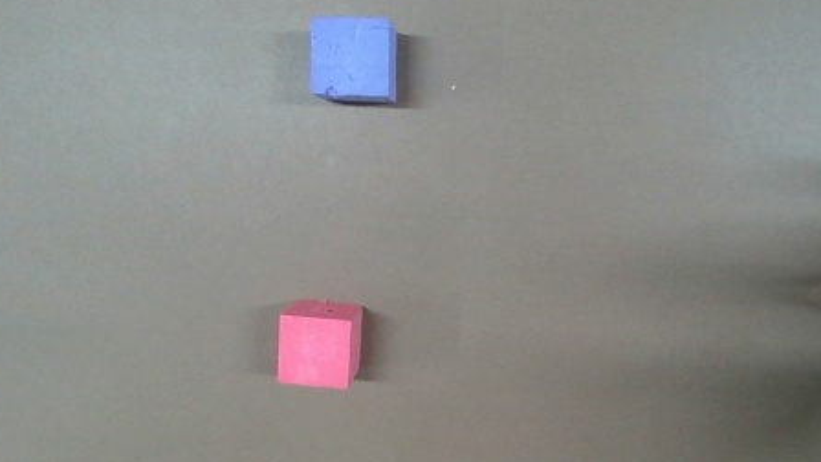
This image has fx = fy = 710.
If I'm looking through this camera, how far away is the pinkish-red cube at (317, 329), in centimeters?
58.1

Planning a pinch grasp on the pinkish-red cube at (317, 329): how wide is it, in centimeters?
6.6

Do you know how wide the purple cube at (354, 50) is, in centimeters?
6.4

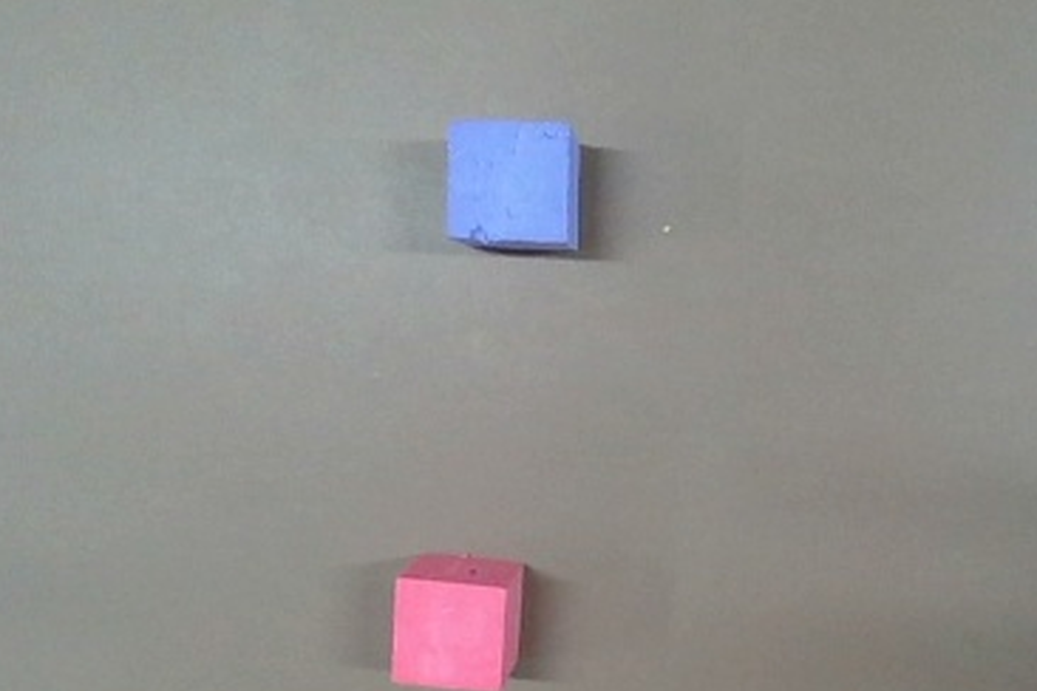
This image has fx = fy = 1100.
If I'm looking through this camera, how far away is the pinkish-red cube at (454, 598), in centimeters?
58.0

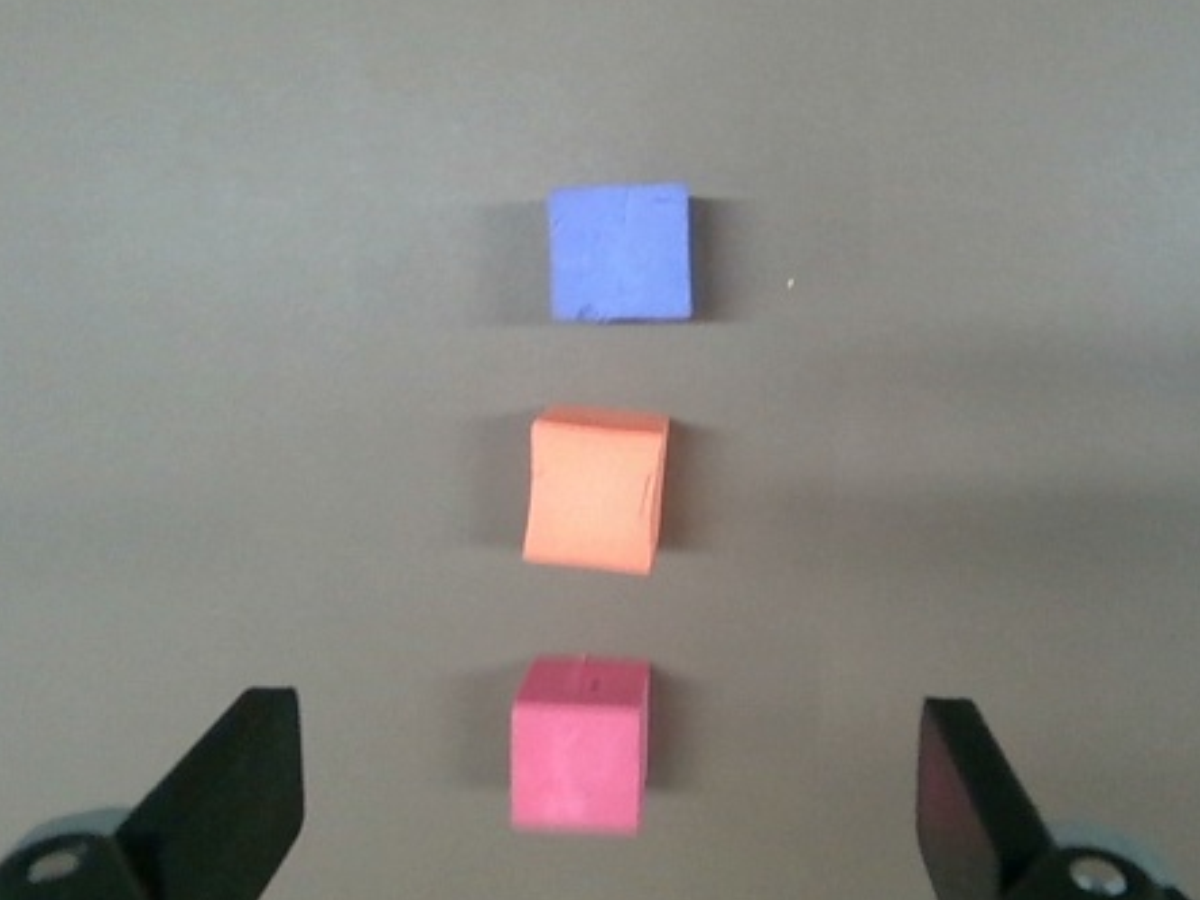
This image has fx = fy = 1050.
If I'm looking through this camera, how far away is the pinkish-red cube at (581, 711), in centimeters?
48.2

